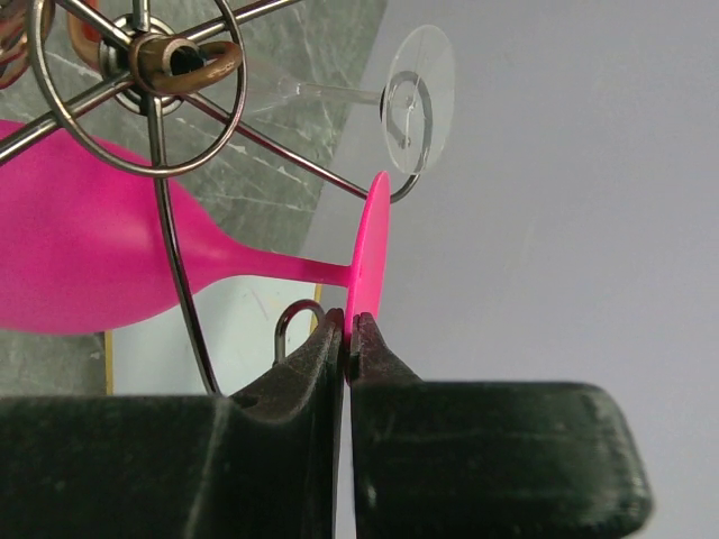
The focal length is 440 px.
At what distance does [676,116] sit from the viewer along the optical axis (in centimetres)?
45.0

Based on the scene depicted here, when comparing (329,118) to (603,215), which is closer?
(603,215)

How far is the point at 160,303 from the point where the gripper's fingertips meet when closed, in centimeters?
7.2

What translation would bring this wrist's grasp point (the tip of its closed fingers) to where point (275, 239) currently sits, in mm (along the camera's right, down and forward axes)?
(-125, -54, 464)

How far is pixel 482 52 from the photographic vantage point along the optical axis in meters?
0.57

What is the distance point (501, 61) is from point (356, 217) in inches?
10.82

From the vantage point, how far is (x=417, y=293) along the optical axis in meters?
0.56

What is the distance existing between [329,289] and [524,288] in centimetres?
26.4

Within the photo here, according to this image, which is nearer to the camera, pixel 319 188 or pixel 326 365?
pixel 326 365

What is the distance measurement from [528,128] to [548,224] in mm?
121

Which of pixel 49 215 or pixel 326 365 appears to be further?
pixel 49 215

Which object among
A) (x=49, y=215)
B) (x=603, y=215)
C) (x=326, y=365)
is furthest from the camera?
(x=603, y=215)

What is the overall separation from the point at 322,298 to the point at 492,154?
0.975 ft

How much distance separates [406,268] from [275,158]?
221 millimetres

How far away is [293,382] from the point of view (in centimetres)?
9.1

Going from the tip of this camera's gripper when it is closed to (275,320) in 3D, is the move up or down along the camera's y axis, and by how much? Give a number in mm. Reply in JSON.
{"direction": "down", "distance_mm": 43}

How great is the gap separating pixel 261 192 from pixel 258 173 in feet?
0.08

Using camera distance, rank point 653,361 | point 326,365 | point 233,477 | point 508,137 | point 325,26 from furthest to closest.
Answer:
point 325,26
point 508,137
point 653,361
point 326,365
point 233,477

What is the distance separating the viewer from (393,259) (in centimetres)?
58.5

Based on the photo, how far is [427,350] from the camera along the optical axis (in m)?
0.54

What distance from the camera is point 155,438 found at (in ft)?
0.11

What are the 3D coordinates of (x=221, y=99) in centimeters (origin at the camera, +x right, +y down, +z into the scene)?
(-16.0, -18.3, 48.2)

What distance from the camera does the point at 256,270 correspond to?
0.16 m

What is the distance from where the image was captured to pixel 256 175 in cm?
55.4

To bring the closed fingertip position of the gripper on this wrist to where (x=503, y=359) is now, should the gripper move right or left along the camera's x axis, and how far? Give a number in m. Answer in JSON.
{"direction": "right", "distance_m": 0.155}

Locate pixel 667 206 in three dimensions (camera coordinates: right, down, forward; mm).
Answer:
(302, -61, 441)

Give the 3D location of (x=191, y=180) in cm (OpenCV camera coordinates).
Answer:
(-19.3, -9.4, 48.2)
